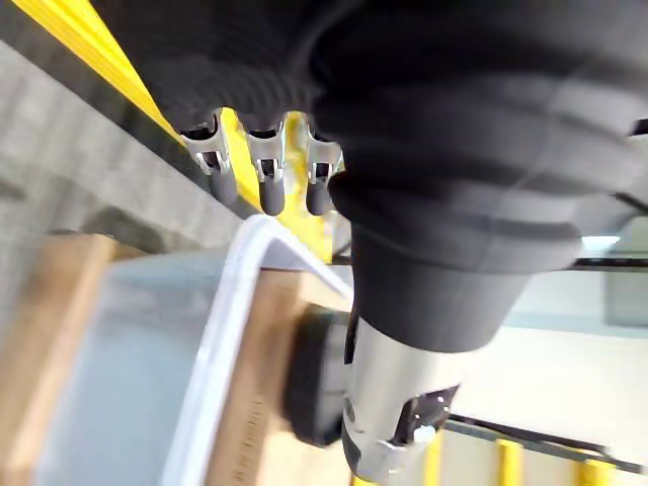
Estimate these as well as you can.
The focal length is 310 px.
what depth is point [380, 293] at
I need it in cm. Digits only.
8.5

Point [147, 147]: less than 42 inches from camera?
yes

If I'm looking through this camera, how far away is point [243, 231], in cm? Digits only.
30.7

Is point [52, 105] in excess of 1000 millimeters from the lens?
no

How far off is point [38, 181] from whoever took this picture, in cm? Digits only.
53.7

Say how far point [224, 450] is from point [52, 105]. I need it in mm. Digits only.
656

